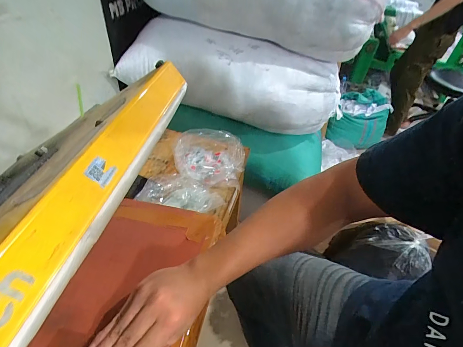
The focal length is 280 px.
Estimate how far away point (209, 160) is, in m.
0.762
